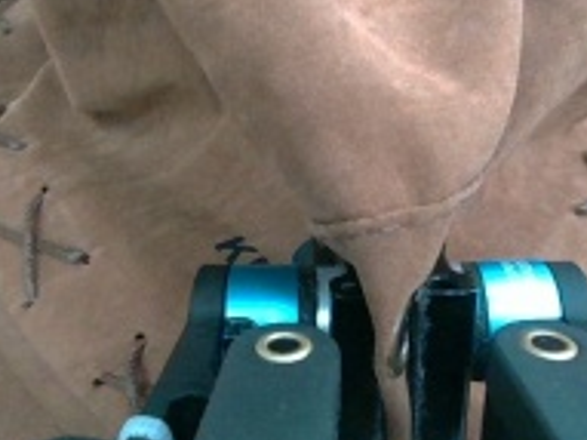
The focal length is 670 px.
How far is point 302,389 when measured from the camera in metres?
0.067

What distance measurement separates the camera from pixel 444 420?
0.092 metres

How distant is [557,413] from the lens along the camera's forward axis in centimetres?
6.3

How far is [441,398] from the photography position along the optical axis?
0.091m

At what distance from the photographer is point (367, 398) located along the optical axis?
0.301 ft

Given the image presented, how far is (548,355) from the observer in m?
0.072

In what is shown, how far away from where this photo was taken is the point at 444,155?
8.7 centimetres

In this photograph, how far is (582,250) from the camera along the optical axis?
0.158m

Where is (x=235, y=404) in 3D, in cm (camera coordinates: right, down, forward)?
(-0.6, 1.8, 6.5)

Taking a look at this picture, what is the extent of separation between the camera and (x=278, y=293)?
0.089 meters
